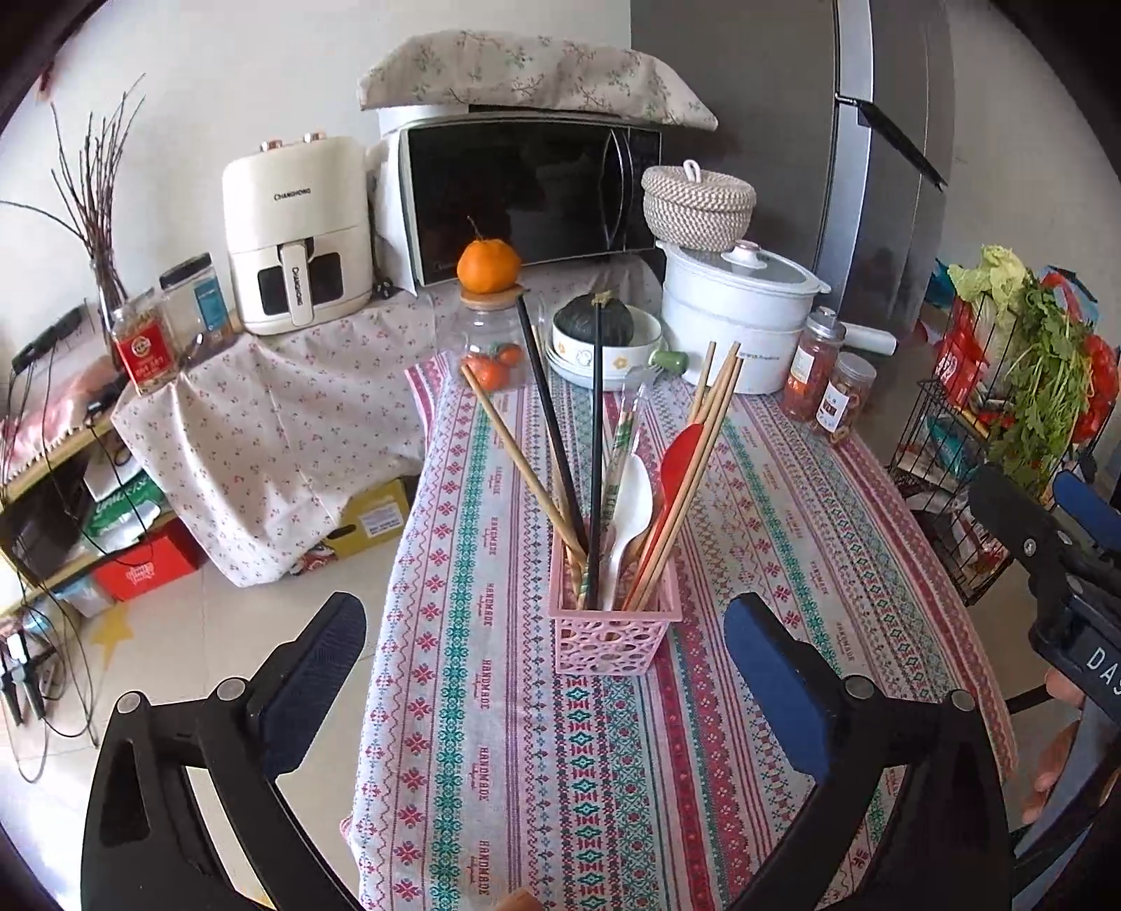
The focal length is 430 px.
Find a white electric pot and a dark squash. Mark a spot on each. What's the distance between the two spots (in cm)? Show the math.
White electric pot: at (745, 296), depth ≈ 45.8 cm
Dark squash: at (574, 317), depth ≈ 53.3 cm
Difference in the image plane ≈ 20.9 cm
Depth difference = 53.3 − 45.8 = 7.5 cm
Total distance = √(difference in the image plane² + depth difference²) = √(20.9² + 7.5²) = 22.2 cm
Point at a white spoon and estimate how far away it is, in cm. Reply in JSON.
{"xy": [632, 517], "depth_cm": 26.8}
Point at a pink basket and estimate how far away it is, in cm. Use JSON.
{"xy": [604, 643], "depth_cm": 25.8}
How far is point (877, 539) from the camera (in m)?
0.374
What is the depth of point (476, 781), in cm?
23.5
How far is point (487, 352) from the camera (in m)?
0.567
